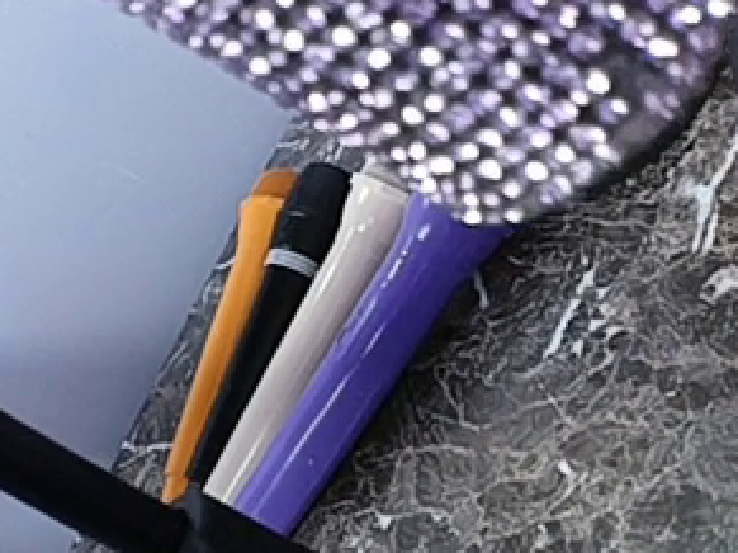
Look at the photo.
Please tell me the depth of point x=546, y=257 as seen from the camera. Looks like 0.362 meters.
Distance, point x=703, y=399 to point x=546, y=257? Around 0.117 meters, point to point.
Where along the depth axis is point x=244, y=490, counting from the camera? Somewhere near 0.398 meters.
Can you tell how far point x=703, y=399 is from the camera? About 0.258 meters from the camera.
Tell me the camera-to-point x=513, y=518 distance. Close to 0.298 meters.
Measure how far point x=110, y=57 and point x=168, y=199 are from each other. My estimate is 0.135 meters.
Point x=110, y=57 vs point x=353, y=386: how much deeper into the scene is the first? 0.331 meters behind.
